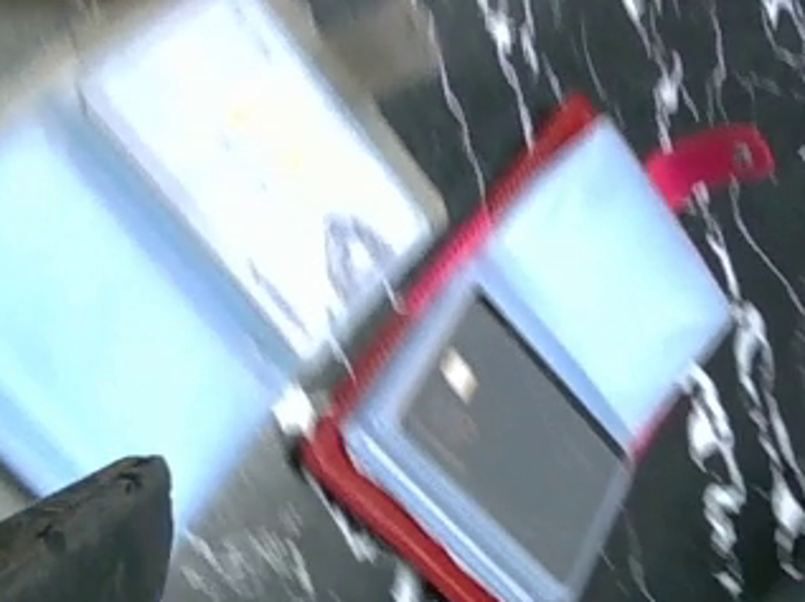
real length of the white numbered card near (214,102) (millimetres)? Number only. 91
